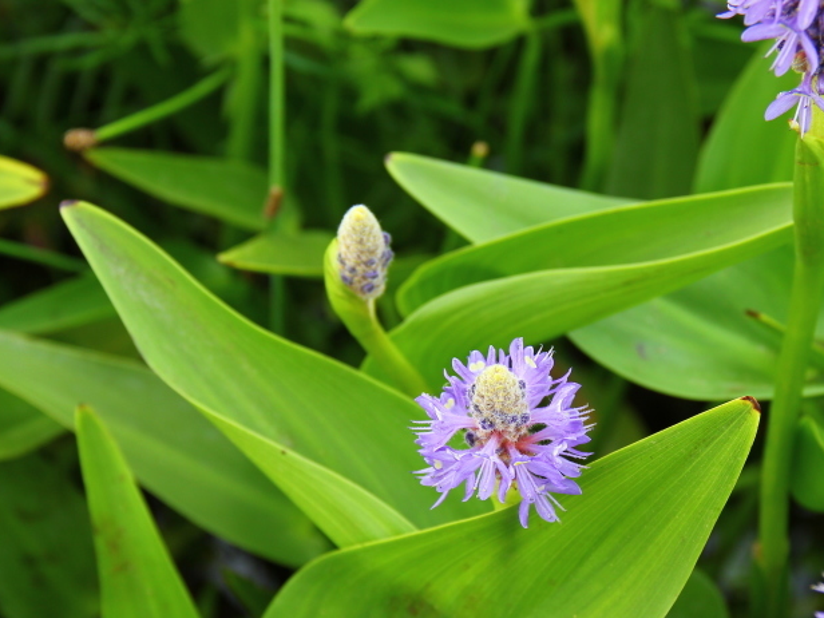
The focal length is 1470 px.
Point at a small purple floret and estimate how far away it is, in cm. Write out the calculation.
Location: (504, 431)
Edge pixels: (418, 403), (587, 455)
Apparent span = sqrt((587 - 418)^2 + (455 - 403)^2) = 177 px
True span ≈ 3.8 cm
Depth = focal length * true span / apparent span = 1470 * 3.8 / 177 = 31.6 cm
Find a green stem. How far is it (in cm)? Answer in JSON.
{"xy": [792, 388], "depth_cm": 39.5}
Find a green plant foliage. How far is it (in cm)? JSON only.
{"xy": [530, 614], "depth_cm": 35.5}
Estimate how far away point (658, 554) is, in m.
0.34
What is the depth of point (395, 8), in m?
0.51
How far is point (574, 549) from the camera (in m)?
0.35
